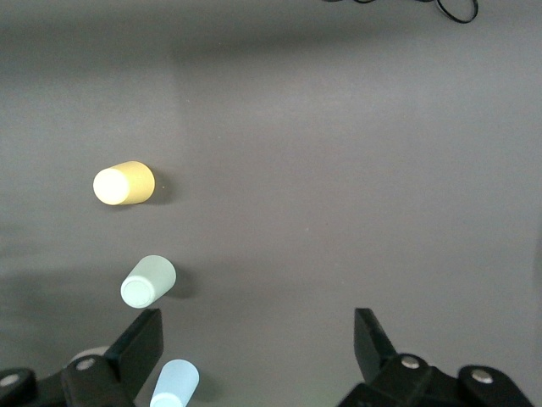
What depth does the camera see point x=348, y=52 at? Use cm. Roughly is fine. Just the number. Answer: 56
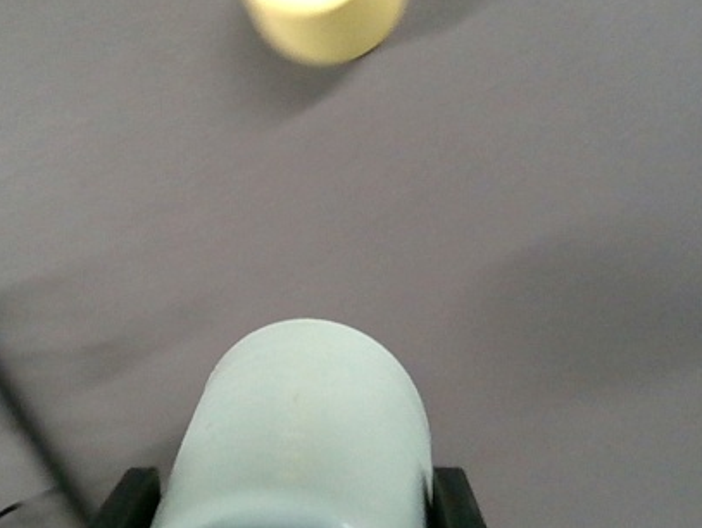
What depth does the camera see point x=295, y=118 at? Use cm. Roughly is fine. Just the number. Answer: 34
